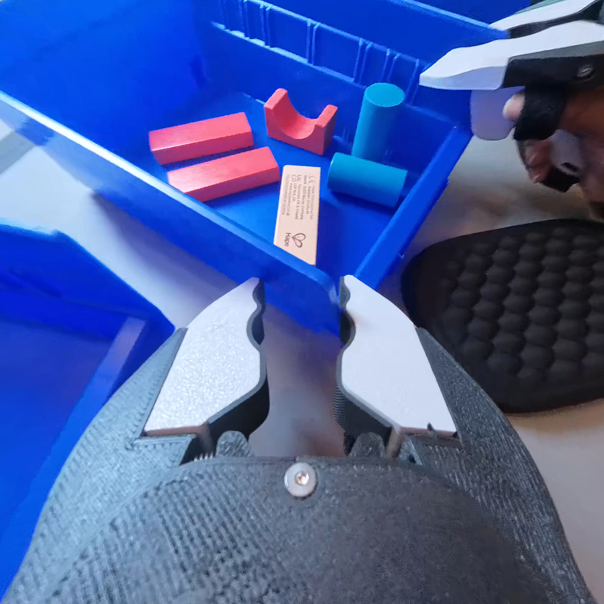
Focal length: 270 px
<question>How far is the point at (7, 379) from the point at (20, 362), in centimetres? A rough figure will do.</question>
<answer>1 cm</answer>
<question>In this image, which is closer: the point at (123, 308) or the point at (7, 379)?</question>
<answer>The point at (123, 308)</answer>
<question>What's the depth of the point at (186, 230) in this frame, in centimetres? A rough figure will do.</question>
<answer>16 cm</answer>
